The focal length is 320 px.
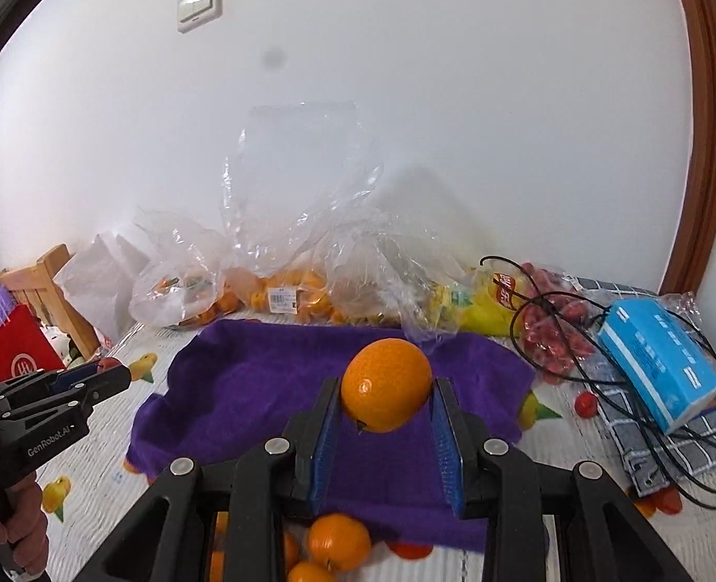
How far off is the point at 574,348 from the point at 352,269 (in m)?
0.287

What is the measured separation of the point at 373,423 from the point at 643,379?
0.314 metres

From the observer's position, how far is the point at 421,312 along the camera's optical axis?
35.7 centimetres

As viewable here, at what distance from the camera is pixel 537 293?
0.379m

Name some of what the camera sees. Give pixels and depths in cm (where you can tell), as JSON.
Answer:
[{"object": "yellow snack packet", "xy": [484, 299], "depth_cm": 38.2}, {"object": "blue tissue pack", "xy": [660, 361]}, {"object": "looping black cord", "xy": [692, 449]}, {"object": "purple cloth", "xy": [255, 378], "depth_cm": 35.2}, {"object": "light switch", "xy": [199, 4]}]

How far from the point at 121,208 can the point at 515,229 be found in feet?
2.621

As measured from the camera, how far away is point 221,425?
0.292 m

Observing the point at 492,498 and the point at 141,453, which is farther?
the point at 141,453

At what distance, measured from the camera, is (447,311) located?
0.365 m

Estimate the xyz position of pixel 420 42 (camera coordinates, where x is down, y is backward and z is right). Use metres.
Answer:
(-0.330, -0.323, 0.072)

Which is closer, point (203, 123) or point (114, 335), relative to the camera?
point (203, 123)

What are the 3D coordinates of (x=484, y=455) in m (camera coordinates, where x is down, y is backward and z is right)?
(0.041, -0.069, 0.031)

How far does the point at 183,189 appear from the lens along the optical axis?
516 millimetres

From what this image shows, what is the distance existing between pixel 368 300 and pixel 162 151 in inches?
18.84

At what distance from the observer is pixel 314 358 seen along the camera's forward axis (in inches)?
14.60

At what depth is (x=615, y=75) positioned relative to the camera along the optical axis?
26.0 cm

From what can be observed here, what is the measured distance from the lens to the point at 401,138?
40.3cm

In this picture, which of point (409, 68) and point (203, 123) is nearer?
point (409, 68)
